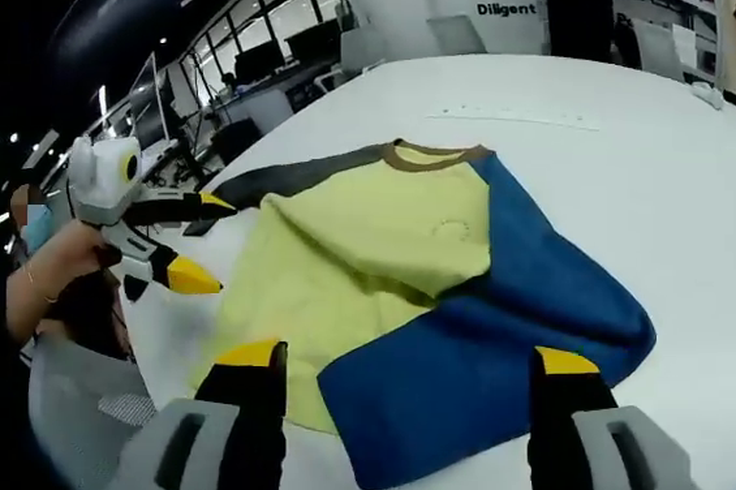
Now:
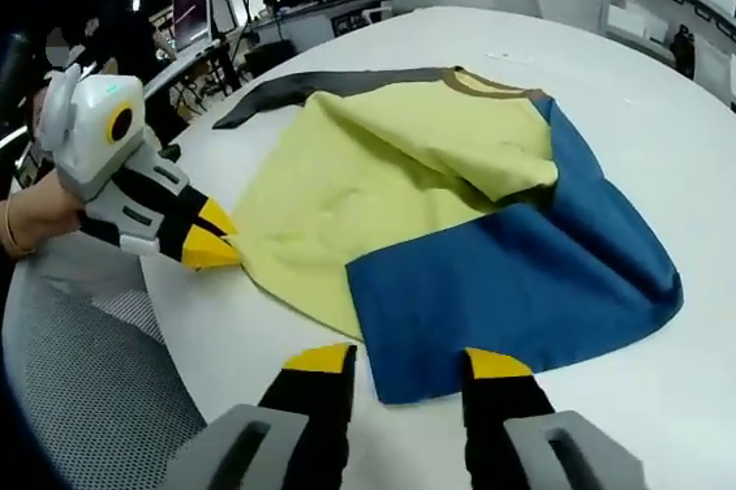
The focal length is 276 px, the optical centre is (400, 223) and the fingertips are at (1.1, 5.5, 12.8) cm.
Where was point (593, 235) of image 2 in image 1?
[541, 306]
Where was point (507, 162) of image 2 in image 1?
[438, 257]
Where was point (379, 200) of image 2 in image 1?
[333, 307]
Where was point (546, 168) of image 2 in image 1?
[477, 257]
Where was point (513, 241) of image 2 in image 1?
[458, 331]
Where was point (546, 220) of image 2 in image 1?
[487, 305]
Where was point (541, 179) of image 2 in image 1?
[472, 271]
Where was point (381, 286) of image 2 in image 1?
[348, 388]
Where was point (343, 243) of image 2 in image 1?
[309, 354]
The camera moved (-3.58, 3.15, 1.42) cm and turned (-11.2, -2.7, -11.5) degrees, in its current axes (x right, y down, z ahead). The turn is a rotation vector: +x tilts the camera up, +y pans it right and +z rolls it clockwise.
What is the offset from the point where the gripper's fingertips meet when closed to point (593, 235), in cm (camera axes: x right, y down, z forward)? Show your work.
Match in image 1: (541, 306)
Lens distortion: too large to triangulate
Depth ~ 14.1 cm
Right of the camera ~ 11.9 cm
Down from the camera ~ 0.7 cm
Offset = (right, down, depth) - fingertips = (11.9, 0.7, 14.1) - (1.1, 5.5, 12.8) = (10.8, -4.8, 1.3) cm
If I closed now, would that point be between the fingertips? no
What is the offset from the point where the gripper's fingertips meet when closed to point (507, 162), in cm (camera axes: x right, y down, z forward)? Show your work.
Match in image 1: (438, 257)
Lens distortion: too large to triangulate
Depth ~ 16.3 cm
Right of the camera ~ 6.8 cm
Down from the camera ~ -3.9 cm
Offset = (right, down, depth) - fingertips = (6.8, -3.9, 16.3) - (1.1, 5.5, 12.8) = (5.7, -9.4, 3.5) cm
If I closed now, would that point be between the fingertips? no
